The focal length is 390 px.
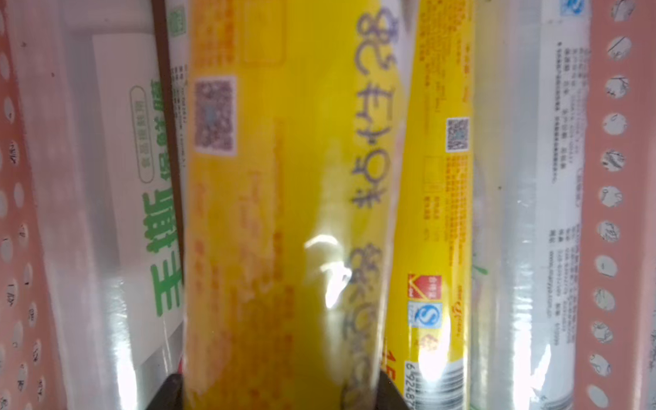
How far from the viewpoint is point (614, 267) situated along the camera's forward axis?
196 mm

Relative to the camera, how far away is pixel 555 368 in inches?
7.08

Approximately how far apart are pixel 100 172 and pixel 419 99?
4.39 inches

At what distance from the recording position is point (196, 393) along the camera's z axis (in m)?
0.072

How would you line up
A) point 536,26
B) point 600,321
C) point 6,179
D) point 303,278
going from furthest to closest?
point 600,321, point 536,26, point 6,179, point 303,278

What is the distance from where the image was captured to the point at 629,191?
0.189 meters

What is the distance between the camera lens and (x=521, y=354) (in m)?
0.178

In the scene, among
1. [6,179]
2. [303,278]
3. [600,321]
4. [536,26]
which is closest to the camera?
[303,278]

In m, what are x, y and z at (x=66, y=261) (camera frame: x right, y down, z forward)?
(-0.091, 0.018, 0.129)

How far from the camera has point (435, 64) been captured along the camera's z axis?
138 mm

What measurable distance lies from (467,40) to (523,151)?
0.046 meters

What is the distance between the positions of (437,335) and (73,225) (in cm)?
13.8

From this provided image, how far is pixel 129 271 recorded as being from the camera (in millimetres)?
132

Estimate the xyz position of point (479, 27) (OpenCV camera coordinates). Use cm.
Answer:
(5.6, -6.4, 15.1)

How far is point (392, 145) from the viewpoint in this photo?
0.210ft

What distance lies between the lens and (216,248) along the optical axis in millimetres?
63

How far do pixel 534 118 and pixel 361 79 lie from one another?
11.9 cm

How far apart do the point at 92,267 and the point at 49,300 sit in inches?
1.10

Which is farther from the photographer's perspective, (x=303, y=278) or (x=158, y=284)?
(x=158, y=284)

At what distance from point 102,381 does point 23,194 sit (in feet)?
0.225

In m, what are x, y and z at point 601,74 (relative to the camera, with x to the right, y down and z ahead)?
(0.123, -0.057, 0.190)

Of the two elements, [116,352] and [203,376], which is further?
[116,352]

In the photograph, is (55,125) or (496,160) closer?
(55,125)
